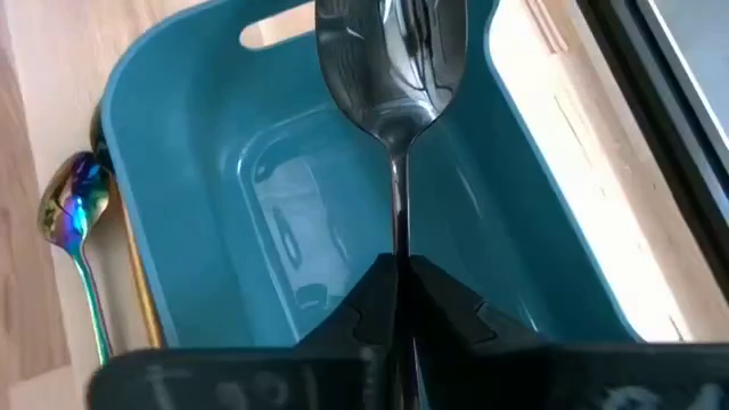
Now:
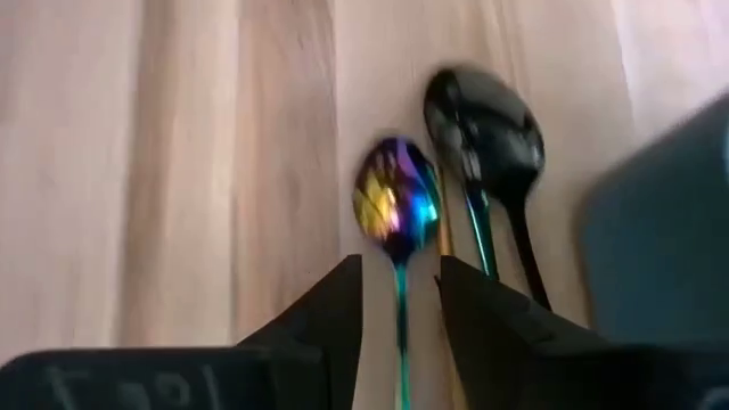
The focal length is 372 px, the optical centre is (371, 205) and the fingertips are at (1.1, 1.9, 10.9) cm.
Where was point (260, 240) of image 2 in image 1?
out of view
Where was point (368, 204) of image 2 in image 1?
[60, 210]
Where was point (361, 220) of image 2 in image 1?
[53, 223]
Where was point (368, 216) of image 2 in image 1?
[57, 221]
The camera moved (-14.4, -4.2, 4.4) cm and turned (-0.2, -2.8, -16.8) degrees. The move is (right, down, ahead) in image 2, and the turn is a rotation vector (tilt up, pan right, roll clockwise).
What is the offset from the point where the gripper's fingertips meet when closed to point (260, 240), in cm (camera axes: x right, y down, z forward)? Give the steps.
Same point in image 1: out of view, so can't triangulate
Depth by eye ≈ 14.8 cm
Right of the camera = (x − centre x) × depth ÷ focal length = (260 − 371) × 14.8 ÷ 372 = -4.4 cm
Down from the camera = (y − centre y) × depth ÷ focal length = (240 − 205) × 14.8 ÷ 372 = 1.4 cm
Offset = (right, down, depth) − fingertips = (-4.4, 1.4, 14.8) − (1.1, 1.9, 10.9) = (-5.5, -0.5, 3.9) cm
Would closing now pinch that exact spot? no
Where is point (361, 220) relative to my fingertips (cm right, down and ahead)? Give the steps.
Same point in image 1: (53, 223)
Lens distortion: small
Without the rotation = (53, 223) rotated by (0.2, 2.8, 16.8) degrees = (91, 135)
Parallax in x = 91 − 361 = -270 px
Pixels from centre = 91 − 371 = -280 px
Depth = (focal length × move right − pixels from centre × move ahead) ÷ parallax = (372 × (-14.4) − (-280) × 4.4) ÷ (-270) = (-5356.8 − (-1232)) ÷ (-270) = -4124.8 ÷ (-270) = 15.3 cm
Right of the camera = (x − centre x) × depth ÷ focal length = (361 − 371) × 15.3 ÷ 372 = -0.4 cm
Down from the camera = (y − centre y) × depth ÷ focal length = (220 − 205) × 15.3 ÷ 372 = 0.6 cm
Offset = (right, down, depth) − fingertips = (-0.4, 0.6, 15.3) − (1.1, 1.9, 10.9) = (-1.5, -1.3, 4.4) cm
Would closing now pinch that exact spot? no
